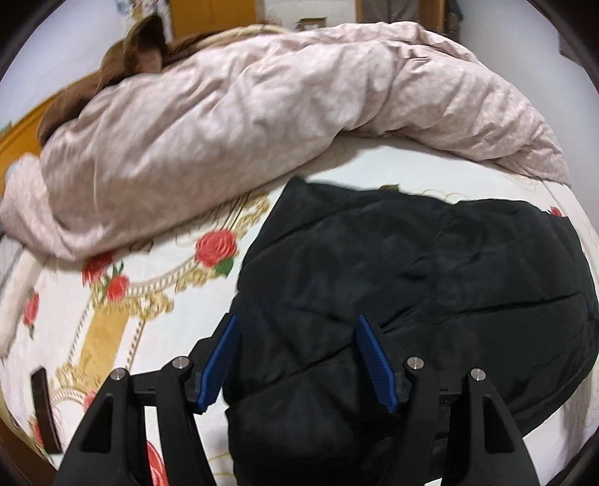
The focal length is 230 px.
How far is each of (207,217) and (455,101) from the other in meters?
0.53

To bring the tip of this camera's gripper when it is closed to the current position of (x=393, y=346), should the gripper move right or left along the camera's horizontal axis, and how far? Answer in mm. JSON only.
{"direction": "right", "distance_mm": 40}

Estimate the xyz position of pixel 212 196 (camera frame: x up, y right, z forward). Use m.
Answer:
(0.082, -0.118, 0.300)

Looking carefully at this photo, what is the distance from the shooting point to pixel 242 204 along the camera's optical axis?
1.148 ft

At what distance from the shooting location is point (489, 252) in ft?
0.44

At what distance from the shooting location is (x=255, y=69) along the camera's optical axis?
0.865 ft

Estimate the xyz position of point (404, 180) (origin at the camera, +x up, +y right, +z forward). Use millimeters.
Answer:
(132, 190, 358)

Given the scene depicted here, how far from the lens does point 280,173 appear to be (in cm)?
34.4

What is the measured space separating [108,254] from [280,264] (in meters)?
0.38

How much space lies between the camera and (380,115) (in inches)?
14.77

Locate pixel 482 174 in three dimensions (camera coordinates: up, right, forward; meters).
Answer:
(0.183, 0.418, 0.367)

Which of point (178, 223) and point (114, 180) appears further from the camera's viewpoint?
point (178, 223)

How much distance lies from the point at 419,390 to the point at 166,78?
40.7 centimetres

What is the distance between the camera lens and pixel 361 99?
31.8 centimetres

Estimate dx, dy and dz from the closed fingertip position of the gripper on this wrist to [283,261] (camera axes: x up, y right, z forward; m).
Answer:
(0.031, -0.009, 0.020)

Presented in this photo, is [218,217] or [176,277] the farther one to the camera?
[218,217]

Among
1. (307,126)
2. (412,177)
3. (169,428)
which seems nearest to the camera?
(169,428)

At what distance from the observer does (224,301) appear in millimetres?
257

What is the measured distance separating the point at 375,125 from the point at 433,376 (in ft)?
1.55

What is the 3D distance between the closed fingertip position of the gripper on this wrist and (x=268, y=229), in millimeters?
71

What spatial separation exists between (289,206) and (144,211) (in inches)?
8.63

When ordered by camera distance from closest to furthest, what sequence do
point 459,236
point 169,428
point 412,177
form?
point 169,428, point 459,236, point 412,177

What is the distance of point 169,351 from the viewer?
0.22 metres

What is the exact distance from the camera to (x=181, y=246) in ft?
1.05

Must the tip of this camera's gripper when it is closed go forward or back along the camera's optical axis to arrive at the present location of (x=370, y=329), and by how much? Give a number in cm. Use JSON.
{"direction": "back", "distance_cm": 3.3}

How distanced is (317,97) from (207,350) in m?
0.35

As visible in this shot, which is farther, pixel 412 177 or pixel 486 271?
pixel 412 177
